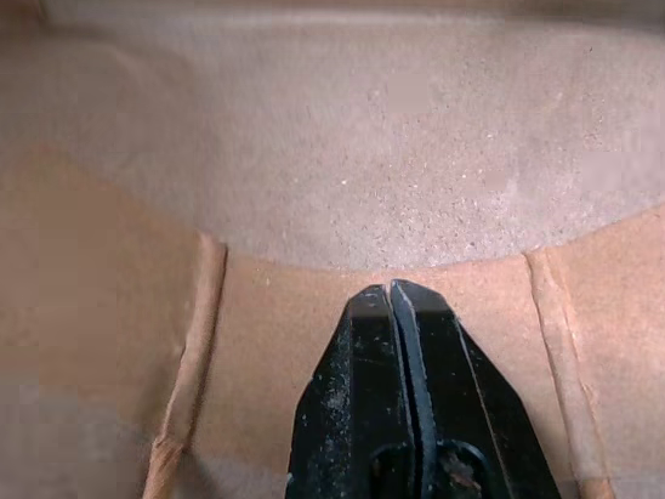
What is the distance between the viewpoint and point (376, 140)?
13.8 centimetres

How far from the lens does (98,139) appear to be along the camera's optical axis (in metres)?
0.133

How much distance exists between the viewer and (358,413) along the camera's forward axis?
0.207 feet

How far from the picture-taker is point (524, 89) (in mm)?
139

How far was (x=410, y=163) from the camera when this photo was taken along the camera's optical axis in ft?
0.437

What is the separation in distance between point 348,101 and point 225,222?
0.055 m

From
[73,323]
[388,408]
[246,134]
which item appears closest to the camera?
[388,408]

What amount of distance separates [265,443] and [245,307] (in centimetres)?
3.1

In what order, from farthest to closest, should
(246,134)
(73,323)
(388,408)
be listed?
(246,134) > (73,323) > (388,408)

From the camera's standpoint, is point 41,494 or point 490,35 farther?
point 490,35

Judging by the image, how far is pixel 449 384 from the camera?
0.066m

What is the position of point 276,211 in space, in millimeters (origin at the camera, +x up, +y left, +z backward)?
(10, 15, -126)

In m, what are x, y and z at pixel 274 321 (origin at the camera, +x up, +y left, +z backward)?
(-0.016, 0.013, -0.108)

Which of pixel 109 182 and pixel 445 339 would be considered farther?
pixel 109 182

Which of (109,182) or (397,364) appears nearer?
(397,364)

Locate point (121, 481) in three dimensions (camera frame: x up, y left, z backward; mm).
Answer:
(-38, 35, -79)

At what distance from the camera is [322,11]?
16.2 centimetres

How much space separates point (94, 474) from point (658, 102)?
6.10 inches

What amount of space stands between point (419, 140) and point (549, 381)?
75mm

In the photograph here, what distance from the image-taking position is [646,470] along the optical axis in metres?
0.078

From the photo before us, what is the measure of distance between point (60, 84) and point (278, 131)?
6.7 cm

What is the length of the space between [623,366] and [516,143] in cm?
6.6

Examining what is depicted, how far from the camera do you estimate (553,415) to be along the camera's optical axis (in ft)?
0.281
